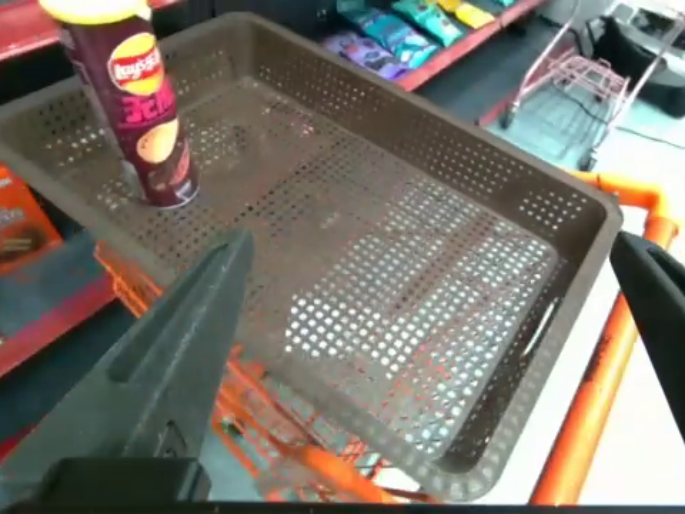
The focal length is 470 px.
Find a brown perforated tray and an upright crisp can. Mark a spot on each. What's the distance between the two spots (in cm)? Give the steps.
Brown perforated tray: pixel (377, 172), depth ≈ 52.9 cm
Upright crisp can: pixel (134, 107), depth ≈ 36.0 cm
Gap across the image ≈ 18.0 cm
Depth gap = 52.9 - 36.0 = 16.9 cm
Total distance = √(gap across the image² + depth gap²) = √(18.0² + 16.9²) = 24.7 cm
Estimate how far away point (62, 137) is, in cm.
44.7
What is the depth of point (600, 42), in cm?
198.7
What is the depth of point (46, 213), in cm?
63.2
